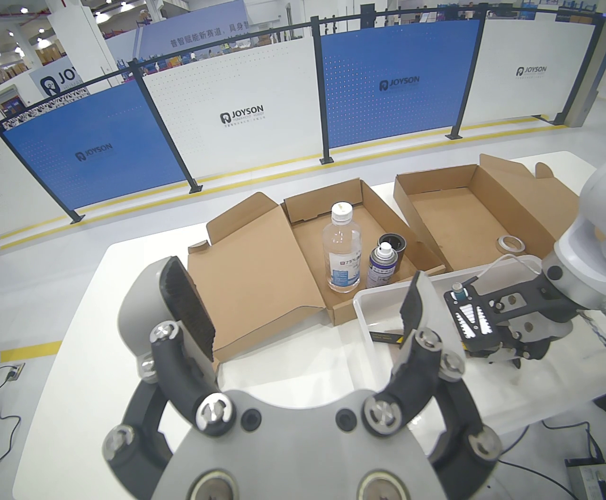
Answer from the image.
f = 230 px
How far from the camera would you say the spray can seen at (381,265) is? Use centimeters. 37 cm
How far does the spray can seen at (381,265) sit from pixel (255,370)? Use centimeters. 27 cm
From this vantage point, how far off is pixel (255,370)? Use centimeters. 38 cm
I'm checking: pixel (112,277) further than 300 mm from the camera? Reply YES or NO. YES
